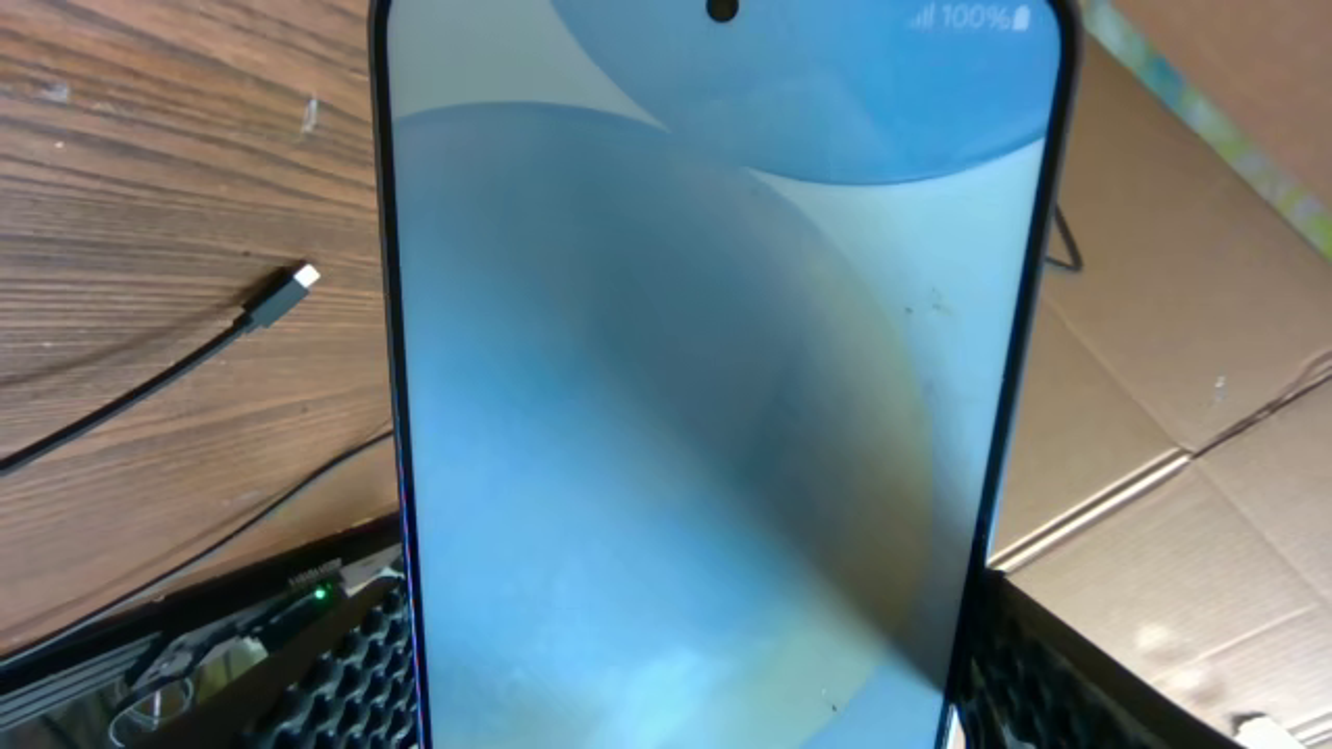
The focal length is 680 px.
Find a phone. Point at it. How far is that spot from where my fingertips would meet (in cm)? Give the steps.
Where the fingertips would meet: pixel (661, 615), depth: about 9.5 cm
Phone: pixel (719, 188), depth: about 7.5 cm
Forward = object depth - fingertip depth = 7.5 - 9.5 = -2.0 cm
Right of the fingertips: about 0.7 cm
Down from the fingertips: about -5.4 cm
Distance = sqrt(forward^2 + right^2 + down^2) = sqrt((-2.0)^2 + 0.7^2 + (-5.4)^2) = 5.8 cm
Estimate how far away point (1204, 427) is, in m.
0.736
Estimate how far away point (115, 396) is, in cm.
23.8
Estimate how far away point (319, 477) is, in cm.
41.3
